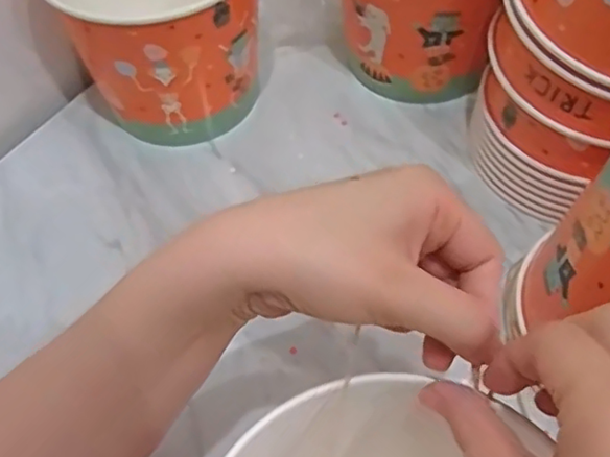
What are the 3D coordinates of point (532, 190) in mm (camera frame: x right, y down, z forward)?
(163, -25, 466)

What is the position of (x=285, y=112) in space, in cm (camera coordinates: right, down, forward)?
(-1.6, -9.5, 55.3)

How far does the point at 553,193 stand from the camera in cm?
45.3

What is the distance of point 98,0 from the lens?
51.9cm

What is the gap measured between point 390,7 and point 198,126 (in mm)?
173

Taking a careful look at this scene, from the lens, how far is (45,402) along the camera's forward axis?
27.4 cm

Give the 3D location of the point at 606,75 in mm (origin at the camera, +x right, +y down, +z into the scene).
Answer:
(173, -85, 379)

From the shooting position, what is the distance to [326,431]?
296mm

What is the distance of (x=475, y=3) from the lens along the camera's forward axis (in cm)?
46.7

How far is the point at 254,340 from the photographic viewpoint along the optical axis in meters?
0.43

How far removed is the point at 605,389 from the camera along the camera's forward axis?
0.19m

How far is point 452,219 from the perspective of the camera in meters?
0.26

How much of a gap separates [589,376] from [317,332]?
254 millimetres

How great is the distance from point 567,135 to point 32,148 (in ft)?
1.36

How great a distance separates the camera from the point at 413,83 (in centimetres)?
53.6
